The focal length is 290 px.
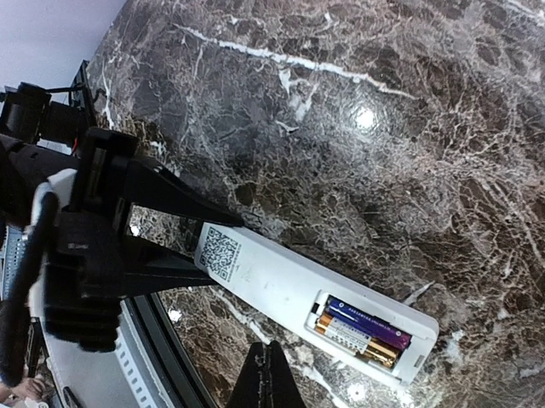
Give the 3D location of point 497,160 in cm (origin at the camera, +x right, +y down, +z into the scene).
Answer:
(11.3, -2.2, 10.9)

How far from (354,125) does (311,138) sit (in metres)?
0.028

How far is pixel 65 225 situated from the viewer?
0.079 meters

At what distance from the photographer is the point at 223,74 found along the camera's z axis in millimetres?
221

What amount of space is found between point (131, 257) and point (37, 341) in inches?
26.38

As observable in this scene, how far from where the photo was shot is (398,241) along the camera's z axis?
13.6 centimetres

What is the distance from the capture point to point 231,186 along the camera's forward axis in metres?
0.202

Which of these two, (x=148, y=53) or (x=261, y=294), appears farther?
(x=148, y=53)

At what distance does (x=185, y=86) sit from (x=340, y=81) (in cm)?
15.2

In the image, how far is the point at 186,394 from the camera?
0.210m

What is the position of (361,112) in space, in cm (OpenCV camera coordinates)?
(5.5, -5.2, 15.3)

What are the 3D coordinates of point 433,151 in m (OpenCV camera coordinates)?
(0.085, -0.027, 0.129)

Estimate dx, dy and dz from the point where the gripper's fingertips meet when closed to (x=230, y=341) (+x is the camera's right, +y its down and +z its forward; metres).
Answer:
(-0.025, 0.044, 0.096)

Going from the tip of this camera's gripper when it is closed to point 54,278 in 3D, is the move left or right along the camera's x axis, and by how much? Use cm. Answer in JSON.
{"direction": "left", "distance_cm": 5.7}

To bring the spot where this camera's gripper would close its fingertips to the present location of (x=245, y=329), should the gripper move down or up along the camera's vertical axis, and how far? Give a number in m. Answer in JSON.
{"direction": "down", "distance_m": 0.031}

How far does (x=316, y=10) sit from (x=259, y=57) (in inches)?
2.21

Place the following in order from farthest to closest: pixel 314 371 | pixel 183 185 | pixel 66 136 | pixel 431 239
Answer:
pixel 66 136, pixel 183 185, pixel 314 371, pixel 431 239

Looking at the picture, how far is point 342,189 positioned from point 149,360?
9.37 inches

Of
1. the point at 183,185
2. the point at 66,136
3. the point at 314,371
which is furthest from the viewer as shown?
the point at 66,136

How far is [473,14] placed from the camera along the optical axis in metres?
0.114

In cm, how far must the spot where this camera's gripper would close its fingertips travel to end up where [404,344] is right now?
6.5

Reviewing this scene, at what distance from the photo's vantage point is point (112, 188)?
0.446ft

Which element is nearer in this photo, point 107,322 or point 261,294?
point 107,322

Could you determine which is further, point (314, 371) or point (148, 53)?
point (148, 53)

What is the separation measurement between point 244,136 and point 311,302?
0.395 ft

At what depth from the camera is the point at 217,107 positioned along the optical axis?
219 mm

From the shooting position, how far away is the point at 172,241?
0.234 metres
